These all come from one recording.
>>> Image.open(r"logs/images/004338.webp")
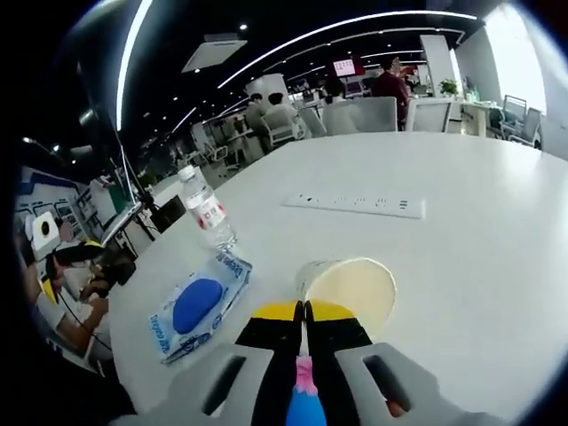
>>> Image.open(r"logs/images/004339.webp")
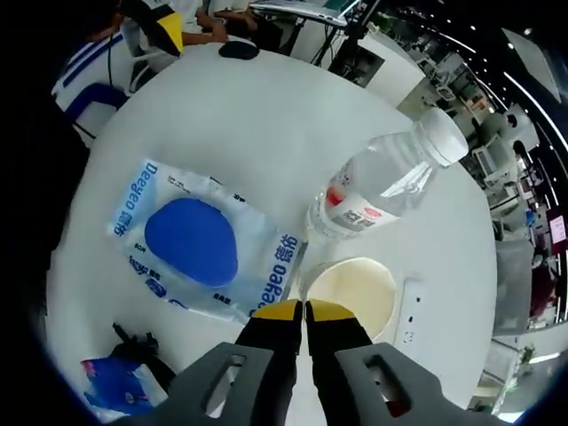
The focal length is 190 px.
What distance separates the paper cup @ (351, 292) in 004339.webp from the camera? 5.2 in.
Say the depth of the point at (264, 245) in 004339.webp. 7.2 in.
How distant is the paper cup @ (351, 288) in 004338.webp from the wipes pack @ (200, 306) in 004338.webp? 9.2 in.
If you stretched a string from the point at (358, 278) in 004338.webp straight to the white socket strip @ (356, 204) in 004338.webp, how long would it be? 9.6 in.
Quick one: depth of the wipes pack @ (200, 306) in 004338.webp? 9.2 in.
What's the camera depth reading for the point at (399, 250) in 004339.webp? 10.1 in.
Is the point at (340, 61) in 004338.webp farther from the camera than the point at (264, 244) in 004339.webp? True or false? True.
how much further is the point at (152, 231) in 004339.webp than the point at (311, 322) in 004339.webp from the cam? 2.7 in.
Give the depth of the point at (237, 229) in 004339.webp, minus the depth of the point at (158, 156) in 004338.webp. -150.7 in.
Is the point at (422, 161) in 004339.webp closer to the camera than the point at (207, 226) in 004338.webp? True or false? True.
